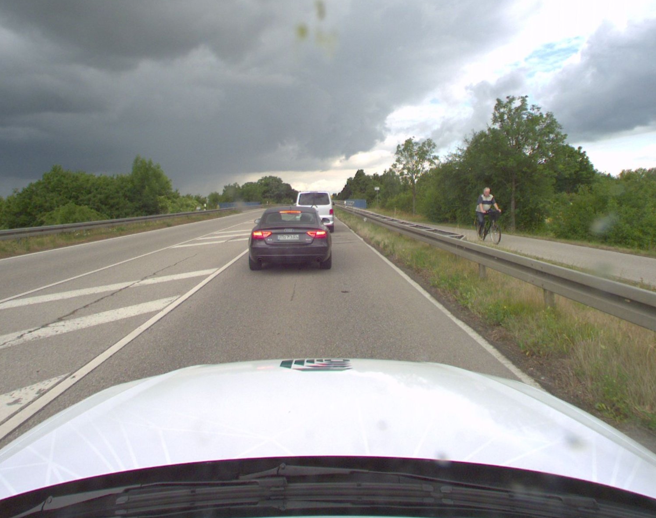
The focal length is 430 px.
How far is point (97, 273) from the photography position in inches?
361

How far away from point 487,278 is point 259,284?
12.9 feet

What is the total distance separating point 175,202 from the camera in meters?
40.8

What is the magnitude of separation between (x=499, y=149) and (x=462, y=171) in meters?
4.95

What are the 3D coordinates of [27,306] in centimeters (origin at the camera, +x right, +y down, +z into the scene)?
(-448, 69, 633)

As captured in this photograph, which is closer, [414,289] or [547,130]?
[414,289]

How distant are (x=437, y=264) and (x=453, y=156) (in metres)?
16.0

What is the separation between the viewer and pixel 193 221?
31168mm

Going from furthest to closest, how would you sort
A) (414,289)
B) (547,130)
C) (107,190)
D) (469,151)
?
(107,190) > (469,151) > (547,130) > (414,289)

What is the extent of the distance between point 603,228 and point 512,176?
21.4 ft

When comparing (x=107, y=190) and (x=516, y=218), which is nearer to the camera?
(x=516, y=218)

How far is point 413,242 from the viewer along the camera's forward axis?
484 inches

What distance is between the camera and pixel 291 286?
311 inches

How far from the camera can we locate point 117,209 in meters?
30.1

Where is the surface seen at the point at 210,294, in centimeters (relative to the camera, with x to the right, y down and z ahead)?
(-197, 56, 716)

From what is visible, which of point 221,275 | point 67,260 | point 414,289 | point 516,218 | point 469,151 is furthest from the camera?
point 469,151

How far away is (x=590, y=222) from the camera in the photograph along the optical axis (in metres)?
14.8

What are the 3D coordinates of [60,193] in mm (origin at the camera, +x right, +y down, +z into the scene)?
(-18608, -4484, 28482)

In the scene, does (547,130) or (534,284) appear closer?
(534,284)

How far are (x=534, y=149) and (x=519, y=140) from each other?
988 millimetres

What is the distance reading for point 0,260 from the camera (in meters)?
11.6

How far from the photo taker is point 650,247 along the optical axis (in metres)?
11.1

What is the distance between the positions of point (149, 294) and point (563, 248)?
11.3m
